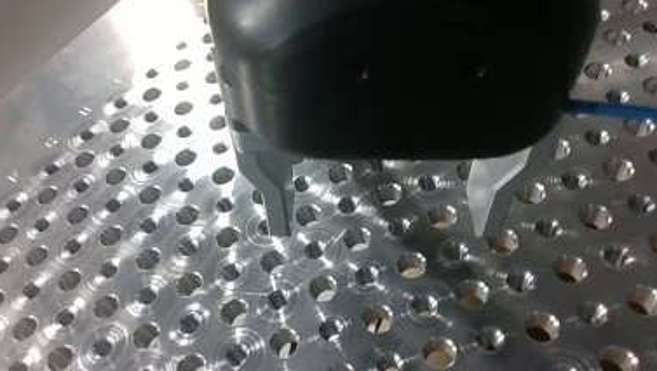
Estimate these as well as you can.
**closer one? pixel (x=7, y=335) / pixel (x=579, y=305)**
pixel (x=579, y=305)

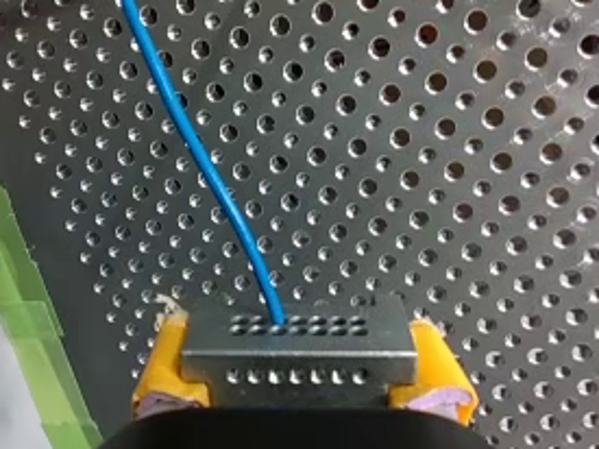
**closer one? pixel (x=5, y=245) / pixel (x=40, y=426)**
pixel (x=5, y=245)

